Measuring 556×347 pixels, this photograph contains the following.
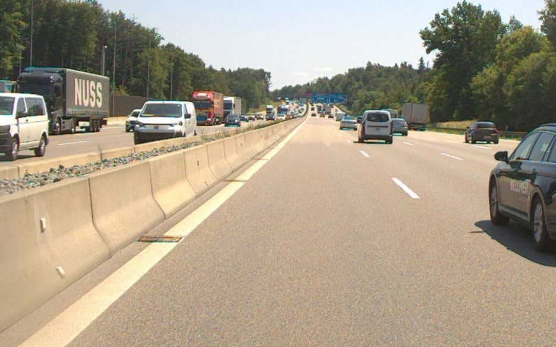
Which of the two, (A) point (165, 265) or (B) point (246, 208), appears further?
(B) point (246, 208)

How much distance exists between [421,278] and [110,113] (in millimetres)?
68289

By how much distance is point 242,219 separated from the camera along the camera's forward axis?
1413cm

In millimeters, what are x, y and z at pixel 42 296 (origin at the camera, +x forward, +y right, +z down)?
(7799, -1851, 918)

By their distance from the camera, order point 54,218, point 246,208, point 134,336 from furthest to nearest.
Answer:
1. point 246,208
2. point 54,218
3. point 134,336

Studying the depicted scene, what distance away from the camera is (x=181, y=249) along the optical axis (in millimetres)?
11063

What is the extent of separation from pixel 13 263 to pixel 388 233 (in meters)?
6.24

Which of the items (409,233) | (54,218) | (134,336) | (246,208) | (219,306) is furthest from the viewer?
(246,208)

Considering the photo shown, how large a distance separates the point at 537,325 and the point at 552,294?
1.29 metres

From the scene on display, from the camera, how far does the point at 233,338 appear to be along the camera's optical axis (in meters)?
6.77

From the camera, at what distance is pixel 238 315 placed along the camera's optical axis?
749 centimetres

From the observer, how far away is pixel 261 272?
31.2 feet

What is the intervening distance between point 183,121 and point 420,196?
21.7 m

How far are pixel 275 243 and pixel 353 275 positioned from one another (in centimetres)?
246

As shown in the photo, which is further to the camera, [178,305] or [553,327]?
[178,305]

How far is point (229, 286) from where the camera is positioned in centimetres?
871

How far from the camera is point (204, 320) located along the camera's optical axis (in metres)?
7.30

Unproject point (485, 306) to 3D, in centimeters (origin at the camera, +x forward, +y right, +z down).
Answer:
(792, 172, 105)

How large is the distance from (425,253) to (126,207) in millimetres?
3634

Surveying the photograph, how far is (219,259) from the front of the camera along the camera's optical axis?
33.4 feet

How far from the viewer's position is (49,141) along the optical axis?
1291 inches

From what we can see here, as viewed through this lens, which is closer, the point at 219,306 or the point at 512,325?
the point at 512,325

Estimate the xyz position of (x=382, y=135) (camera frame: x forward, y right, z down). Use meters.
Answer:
(52.18, 5.69, -1.98)
